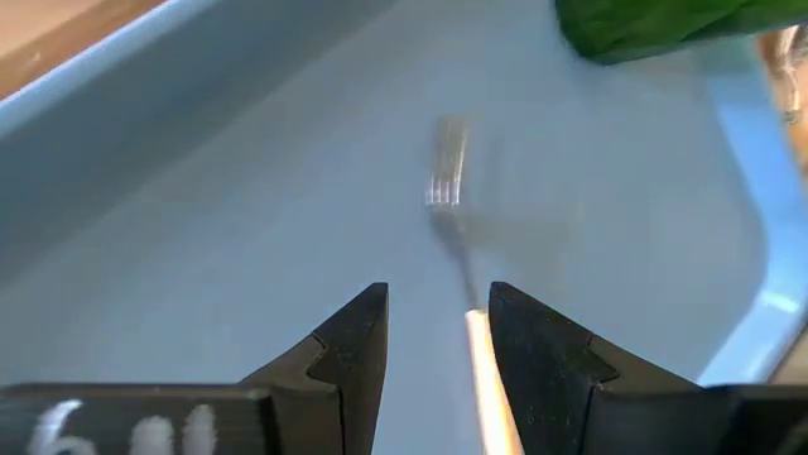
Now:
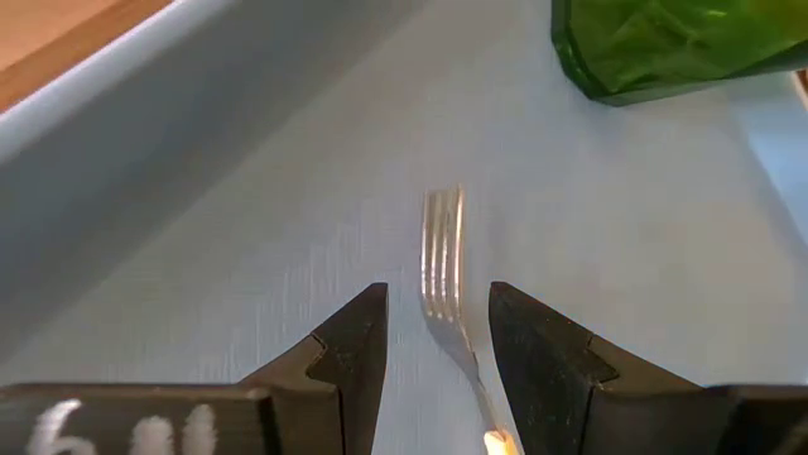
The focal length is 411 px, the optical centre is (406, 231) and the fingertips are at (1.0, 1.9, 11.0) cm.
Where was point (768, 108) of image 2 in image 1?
[733, 78]
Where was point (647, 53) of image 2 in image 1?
[625, 17]
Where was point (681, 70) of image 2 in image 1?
[648, 30]
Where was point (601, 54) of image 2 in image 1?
[591, 17]
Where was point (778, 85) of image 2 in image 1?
[740, 52]
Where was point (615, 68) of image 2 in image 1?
[602, 29]
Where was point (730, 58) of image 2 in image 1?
[679, 20]
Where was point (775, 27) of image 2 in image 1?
out of view
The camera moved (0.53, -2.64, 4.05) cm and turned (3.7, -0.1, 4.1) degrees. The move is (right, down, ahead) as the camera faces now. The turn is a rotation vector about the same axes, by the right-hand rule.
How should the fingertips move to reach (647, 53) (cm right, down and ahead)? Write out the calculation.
In image 1: (625, 17)
Lens distortion: small
With the camera's turn undone = (625, 17) rotated by (-3.7, 0.1, -4.1) degrees = (605, 35)
Disparity in x = 605 - 647 = -42 px
Pixels from centre = 605 - 406 = 199 px
Depth = (focal length · move right - pixels from centre · move ahead) / disparity = (411 · 0.53 - 199 · 4.05) / (-42) = (217.83 - 805.95) / (-42) = -588.12 / (-42) = 14.0 cm
Right of the camera = (x - centre x) · depth / focal length = (647 - 406) · 14.0 / 411 = 8.2 cm
Down from the camera = (y - centre y) · depth / focal length = (53 - 231) · 14.0 / 411 = -6.1 cm
Offset = (right, down, depth) - fingertips = (8.2, -6.1, 14.0) - (1.0, 1.9, 11.0) = (7.2, -8.0, 3.0) cm
If I closed now, would that point be between the fingertips? no
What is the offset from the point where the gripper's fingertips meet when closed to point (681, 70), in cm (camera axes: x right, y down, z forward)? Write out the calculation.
In image 1: (648, 30)
Lens distortion: small
With the camera's turn undone = (648, 30) rotated by (-3.7, 0.1, -4.1) degrees = (628, 46)
Disparity in x = 628 - 681 = -53 px
Pixels from centre = 628 - 406 = 222 px
Depth = (focal length · move right - pixels from centre · move ahead) / disparity = (411 · 0.53 - 222 · 4.05) / (-53) = (217.83 - 899.1) / (-53) = -681.27 / (-53) = 12.9 cm
Right of the camera ≈ 8.8 cm
Down from the camera ≈ -5.1 cm
Offset = (right, down, depth) - fingertips = (8.8, -5.1, 12.9) - (1.0, 1.9, 11.0) = (7.8, -7.0, 1.9) cm
If I closed now, would that point be between the fingertips? no
